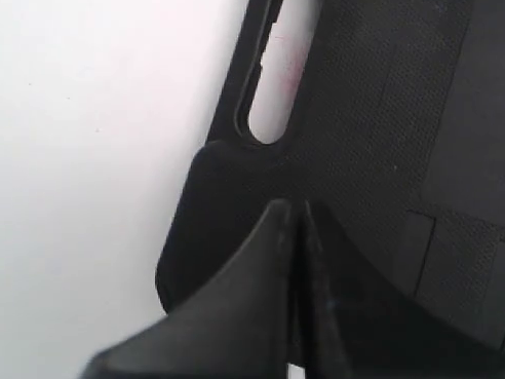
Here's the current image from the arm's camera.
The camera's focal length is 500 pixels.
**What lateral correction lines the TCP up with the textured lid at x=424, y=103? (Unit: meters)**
Best guess: 0.058 m right.

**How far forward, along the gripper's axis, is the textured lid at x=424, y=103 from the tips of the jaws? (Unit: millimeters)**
About 109 mm, forward only.

